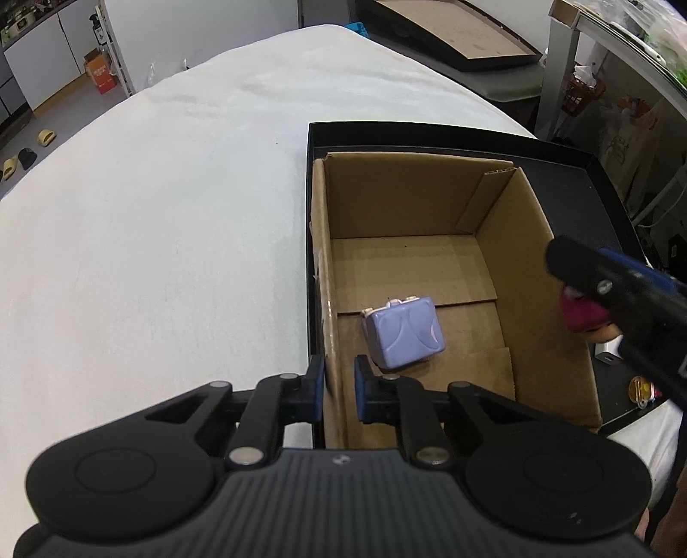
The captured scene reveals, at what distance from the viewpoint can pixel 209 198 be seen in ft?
0.997

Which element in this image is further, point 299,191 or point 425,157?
point 299,191

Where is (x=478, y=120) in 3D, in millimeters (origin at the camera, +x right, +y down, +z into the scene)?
(194, -233, 376)

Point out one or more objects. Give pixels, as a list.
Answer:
- cardboard box [329,275]

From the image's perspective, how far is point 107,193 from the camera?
0.313m

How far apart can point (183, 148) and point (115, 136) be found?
16.7 centimetres

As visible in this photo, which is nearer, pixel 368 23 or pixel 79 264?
pixel 79 264

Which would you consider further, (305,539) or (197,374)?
(197,374)

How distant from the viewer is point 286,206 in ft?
0.980

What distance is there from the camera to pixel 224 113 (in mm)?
375

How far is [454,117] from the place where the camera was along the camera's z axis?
0.376 meters

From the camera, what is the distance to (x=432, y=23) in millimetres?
536

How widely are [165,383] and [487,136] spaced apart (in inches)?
16.32

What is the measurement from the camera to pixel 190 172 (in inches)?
12.70

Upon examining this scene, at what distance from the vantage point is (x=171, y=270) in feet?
0.874

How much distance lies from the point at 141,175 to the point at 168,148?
52mm

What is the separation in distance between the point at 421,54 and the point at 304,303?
0.584 metres

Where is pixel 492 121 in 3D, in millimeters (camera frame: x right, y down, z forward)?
(218, -236, 375)
